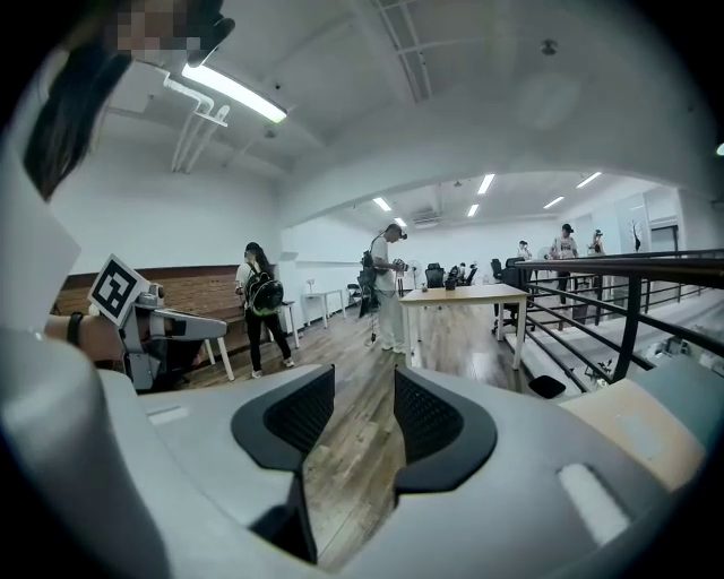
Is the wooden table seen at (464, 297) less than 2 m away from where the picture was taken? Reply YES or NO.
YES
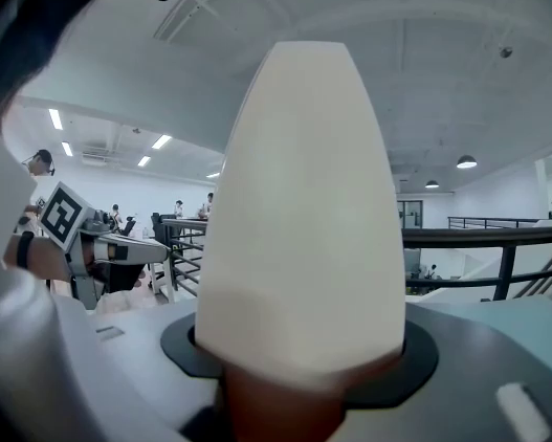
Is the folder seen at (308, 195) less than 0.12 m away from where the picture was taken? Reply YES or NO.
YES
